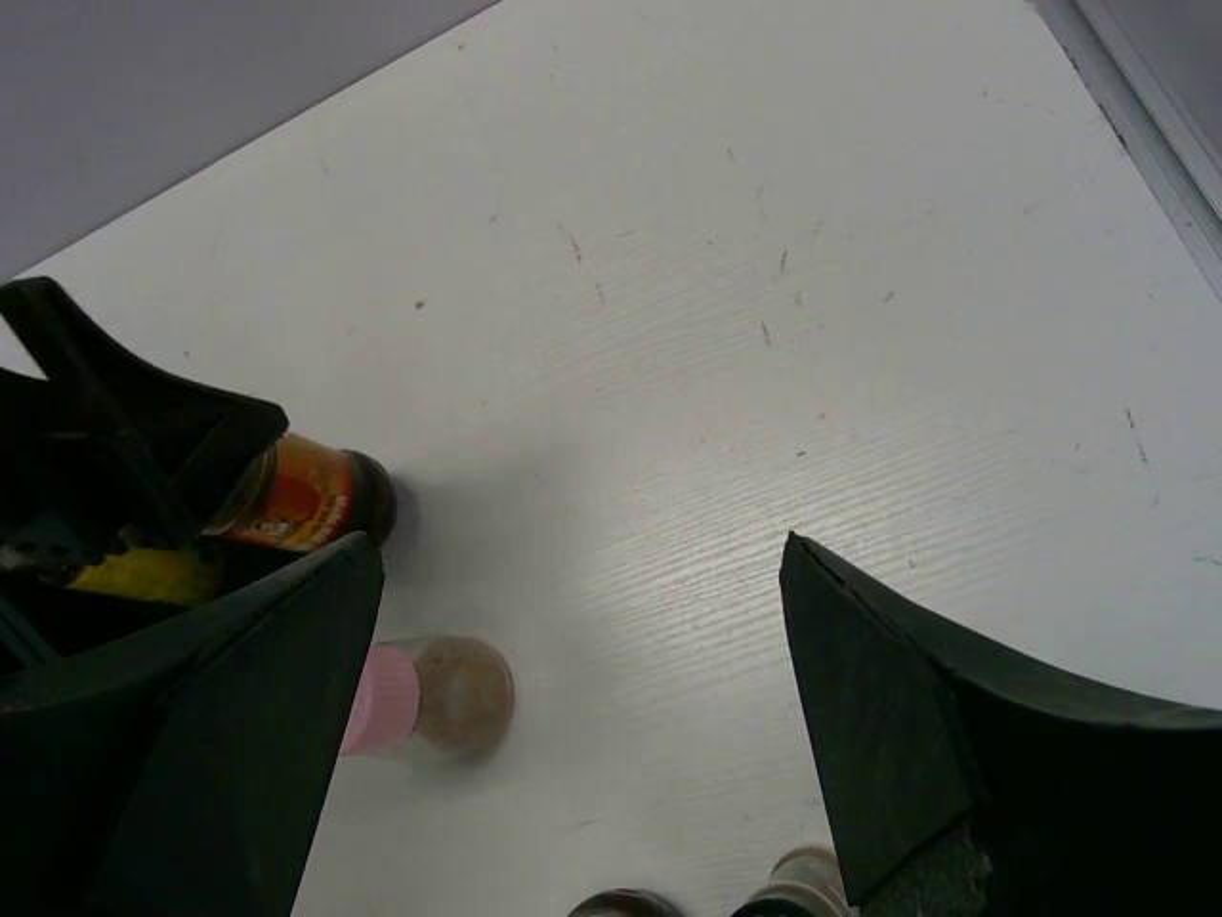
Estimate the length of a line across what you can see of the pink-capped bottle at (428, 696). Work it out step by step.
Actual span: about 5.0 cm
Edges: (426, 746), (432, 637)
Apparent span = sqrt((432 - 426)^2 + (746 - 637)^2) = 109 px
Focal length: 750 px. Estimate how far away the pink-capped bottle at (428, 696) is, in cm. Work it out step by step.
Distance from the camera = focal length * actual span / apparent span = 750 * 5.0 / 109 = 34.4 cm
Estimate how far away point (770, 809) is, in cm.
33.6
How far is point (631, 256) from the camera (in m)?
0.440
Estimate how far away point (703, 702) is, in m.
0.359
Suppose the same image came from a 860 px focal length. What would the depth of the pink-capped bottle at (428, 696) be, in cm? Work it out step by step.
Distance from the camera = focal length * actual span / apparent span = 860 * 5.0 / 109 = 39.4 cm
